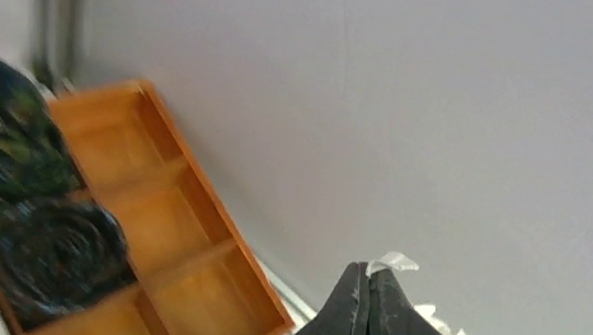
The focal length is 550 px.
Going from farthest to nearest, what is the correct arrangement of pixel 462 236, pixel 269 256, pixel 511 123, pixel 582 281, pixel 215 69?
1. pixel 269 256
2. pixel 215 69
3. pixel 462 236
4. pixel 582 281
5. pixel 511 123

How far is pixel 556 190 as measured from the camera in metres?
0.32

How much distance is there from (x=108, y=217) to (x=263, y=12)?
187mm

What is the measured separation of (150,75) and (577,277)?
1.249 feet

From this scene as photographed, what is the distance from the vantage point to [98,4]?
487mm

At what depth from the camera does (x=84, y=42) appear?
53.2 centimetres

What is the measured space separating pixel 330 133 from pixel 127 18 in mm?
197

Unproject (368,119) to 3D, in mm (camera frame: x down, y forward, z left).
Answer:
(-32, 377, -51)

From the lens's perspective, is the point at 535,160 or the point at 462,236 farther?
the point at 462,236

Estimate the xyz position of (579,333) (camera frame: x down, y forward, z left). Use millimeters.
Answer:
(120, 365, -204)

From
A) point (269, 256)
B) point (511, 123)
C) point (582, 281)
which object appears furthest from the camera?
point (269, 256)

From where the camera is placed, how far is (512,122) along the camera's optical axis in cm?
31.1

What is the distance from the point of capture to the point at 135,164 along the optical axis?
1.669 ft

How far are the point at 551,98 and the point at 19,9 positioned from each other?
0.42 m

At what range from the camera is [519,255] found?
0.36 m

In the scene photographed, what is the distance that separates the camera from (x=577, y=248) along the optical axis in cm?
32.9

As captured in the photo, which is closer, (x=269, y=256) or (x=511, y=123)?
(x=511, y=123)

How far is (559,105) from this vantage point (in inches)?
11.32

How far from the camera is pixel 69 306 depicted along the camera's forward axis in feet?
1.24

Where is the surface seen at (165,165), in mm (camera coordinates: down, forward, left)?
(-1, 490, 109)

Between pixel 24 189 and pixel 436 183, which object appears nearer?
pixel 436 183

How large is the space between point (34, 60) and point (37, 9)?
0.06 m

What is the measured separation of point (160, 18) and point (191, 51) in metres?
0.03
